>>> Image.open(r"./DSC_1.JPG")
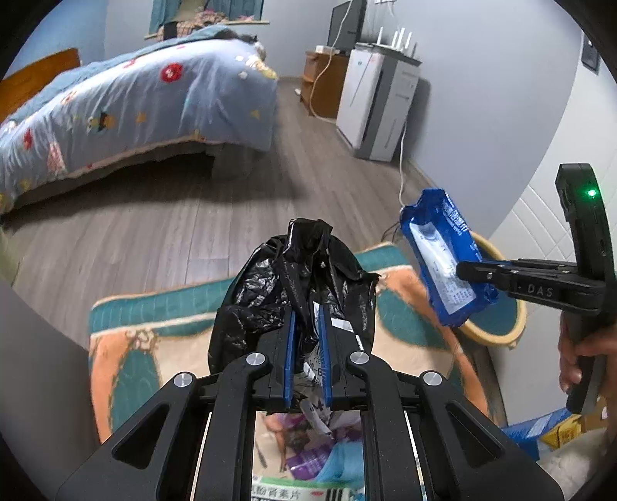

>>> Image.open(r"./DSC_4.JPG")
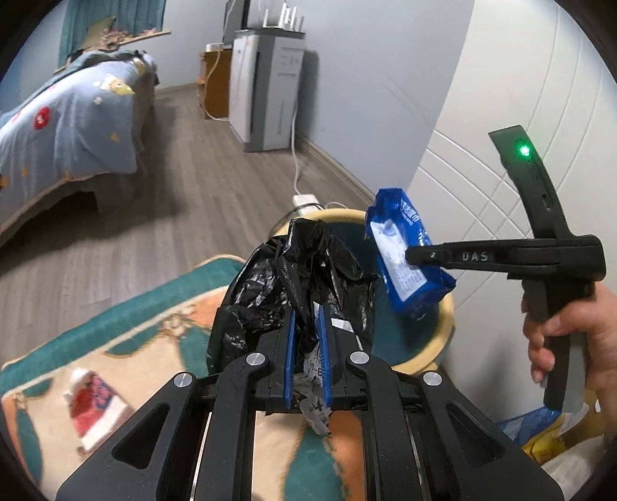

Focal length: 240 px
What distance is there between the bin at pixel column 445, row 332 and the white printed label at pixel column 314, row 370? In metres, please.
0.211

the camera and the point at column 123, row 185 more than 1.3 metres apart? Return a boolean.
false

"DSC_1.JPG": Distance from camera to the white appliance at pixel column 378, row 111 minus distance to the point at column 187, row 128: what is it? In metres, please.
0.343

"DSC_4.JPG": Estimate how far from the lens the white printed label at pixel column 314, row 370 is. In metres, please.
0.123

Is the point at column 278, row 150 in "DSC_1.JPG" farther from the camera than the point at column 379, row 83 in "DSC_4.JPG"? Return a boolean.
true

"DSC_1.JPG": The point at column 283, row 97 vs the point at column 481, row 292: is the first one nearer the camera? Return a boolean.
false

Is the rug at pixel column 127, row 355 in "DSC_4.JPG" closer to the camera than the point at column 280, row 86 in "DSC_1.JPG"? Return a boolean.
true

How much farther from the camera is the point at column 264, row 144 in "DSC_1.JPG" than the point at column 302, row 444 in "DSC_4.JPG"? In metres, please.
0.555

